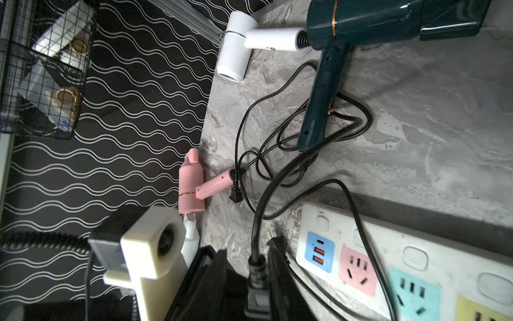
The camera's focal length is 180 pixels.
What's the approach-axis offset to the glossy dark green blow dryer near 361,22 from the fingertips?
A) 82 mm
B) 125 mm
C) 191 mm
C) 191 mm
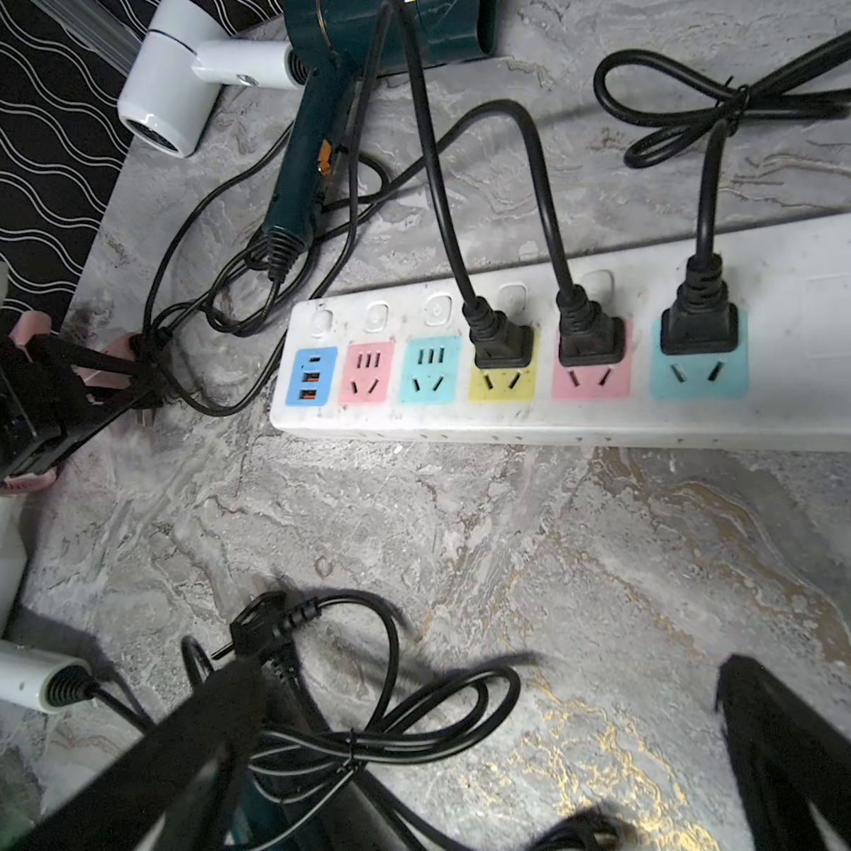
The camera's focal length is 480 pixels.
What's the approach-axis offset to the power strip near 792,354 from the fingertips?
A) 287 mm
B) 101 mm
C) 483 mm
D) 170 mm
B) 101 mm
